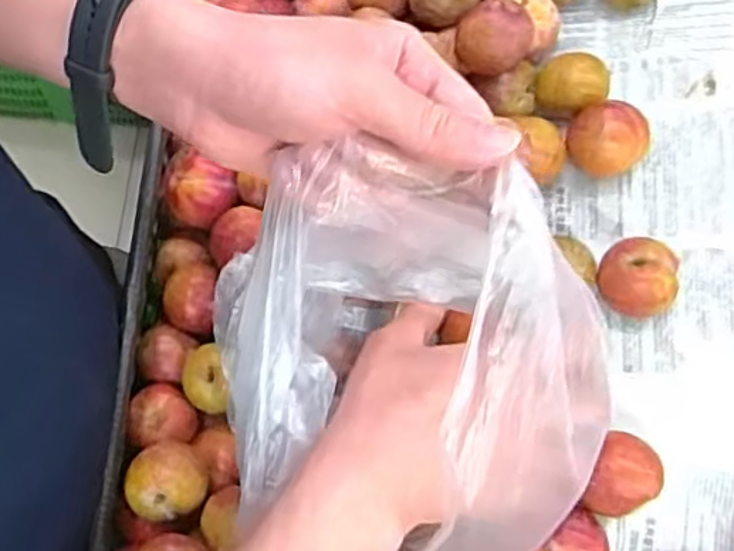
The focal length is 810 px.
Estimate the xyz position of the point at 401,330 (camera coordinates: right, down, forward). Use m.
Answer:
(0.016, 0.028, 0.419)

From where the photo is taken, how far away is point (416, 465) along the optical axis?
361 mm

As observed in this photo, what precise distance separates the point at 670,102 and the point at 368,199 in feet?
0.987

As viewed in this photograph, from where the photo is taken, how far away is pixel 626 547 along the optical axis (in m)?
0.483

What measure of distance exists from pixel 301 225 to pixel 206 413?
7.46 inches

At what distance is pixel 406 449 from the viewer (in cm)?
36.1

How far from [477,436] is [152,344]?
232 millimetres

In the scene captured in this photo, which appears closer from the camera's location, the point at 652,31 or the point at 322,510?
the point at 322,510

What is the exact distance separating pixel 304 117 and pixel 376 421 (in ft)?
0.476

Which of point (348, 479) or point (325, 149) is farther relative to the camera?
point (348, 479)

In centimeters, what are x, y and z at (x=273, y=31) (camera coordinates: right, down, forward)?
(-3.5, -8.9, 29.8)

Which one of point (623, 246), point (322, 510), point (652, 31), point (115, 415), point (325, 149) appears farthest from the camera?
point (652, 31)

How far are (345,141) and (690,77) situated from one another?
32.1cm

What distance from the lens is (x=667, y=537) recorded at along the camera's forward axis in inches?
19.10

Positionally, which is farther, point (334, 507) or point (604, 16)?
point (604, 16)

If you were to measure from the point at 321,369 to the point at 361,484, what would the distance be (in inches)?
2.26

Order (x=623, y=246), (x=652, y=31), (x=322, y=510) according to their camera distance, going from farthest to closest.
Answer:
(x=652, y=31)
(x=623, y=246)
(x=322, y=510)

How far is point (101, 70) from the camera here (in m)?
0.317

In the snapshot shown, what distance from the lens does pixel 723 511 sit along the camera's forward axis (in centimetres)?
48.7

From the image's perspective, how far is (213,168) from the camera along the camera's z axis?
1.577ft

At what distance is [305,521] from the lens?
0.339 metres

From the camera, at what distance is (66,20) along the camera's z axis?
13.21 inches

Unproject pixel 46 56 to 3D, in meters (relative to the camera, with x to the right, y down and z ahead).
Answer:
(-0.144, -0.099, 0.346)
